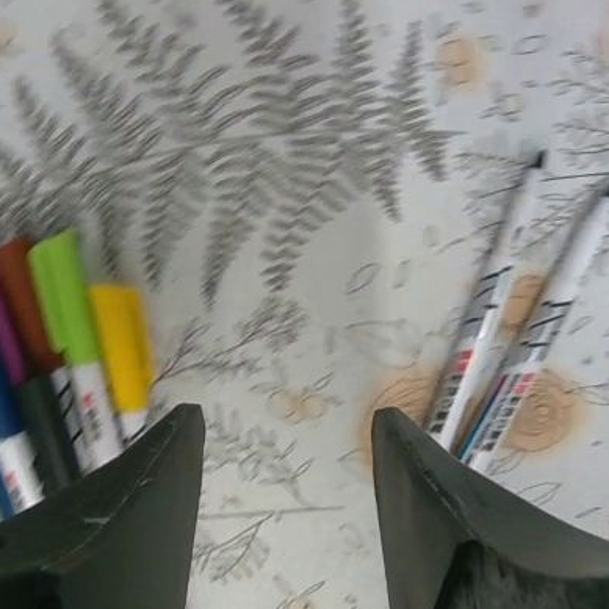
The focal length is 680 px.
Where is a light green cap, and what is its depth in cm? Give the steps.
Pixel: (57, 255)
Opposite edges: (51, 237), (75, 363)
Size in pixels = sqrt((75 - 51)^2 + (363 - 237)^2) = 128 px
Real size: about 3.9 cm
Distance from the camera = focal length * real size / size in pixels = 680 * 3.9 / 128 = 20.7 cm
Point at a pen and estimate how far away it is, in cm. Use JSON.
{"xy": [522, 365], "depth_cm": 22.1}
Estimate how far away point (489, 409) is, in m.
0.23
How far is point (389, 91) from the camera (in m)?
0.21
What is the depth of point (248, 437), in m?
0.23
